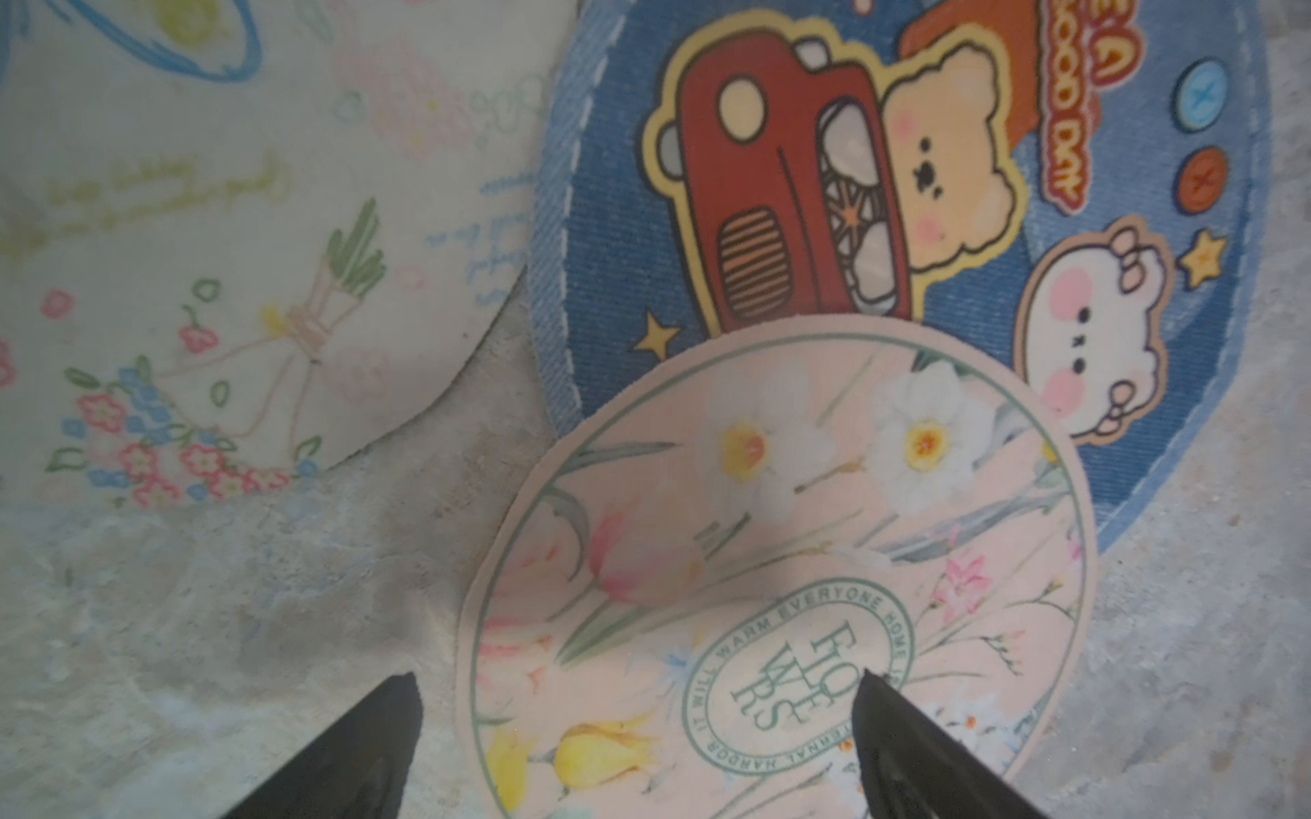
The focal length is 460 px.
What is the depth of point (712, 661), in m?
0.120
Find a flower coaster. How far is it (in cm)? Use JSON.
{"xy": [816, 510], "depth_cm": 11.4}
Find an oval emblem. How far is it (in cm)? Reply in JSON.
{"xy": [776, 678], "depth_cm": 12.5}
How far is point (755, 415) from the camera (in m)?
0.106
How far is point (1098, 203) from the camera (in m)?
0.107
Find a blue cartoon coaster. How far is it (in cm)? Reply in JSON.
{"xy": [994, 172], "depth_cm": 10.1}
